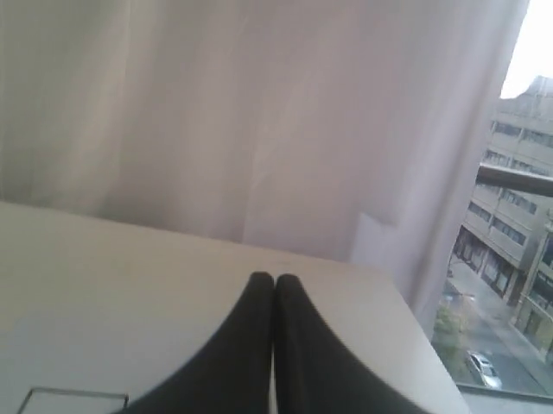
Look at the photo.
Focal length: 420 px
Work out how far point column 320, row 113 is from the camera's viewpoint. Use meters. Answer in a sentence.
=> Seen from the camera, point column 320, row 113 lies at a depth of 0.722 meters.
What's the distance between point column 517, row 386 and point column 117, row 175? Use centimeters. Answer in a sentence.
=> The Euclidean distance from point column 517, row 386 to point column 117, row 175 measures 208.7 centimeters.
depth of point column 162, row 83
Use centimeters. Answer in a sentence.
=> Along the camera's viewing axis, point column 162, row 83 is 70.2 centimeters out.
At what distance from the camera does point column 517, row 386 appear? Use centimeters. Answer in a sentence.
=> The distance between the lens and point column 517, row 386 is 198.6 centimeters.
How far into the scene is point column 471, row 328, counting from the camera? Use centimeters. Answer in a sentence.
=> The camera is separated from point column 471, row 328 by 222.5 centimeters.
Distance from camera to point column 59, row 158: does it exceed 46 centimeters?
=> Yes
